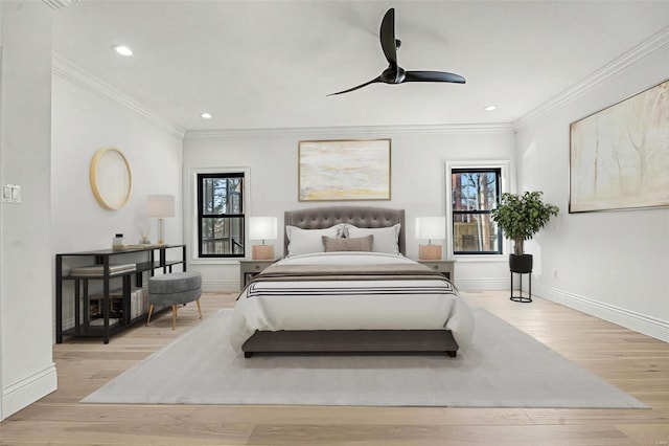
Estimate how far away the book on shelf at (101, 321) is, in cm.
328.1
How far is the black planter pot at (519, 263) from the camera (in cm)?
453.9
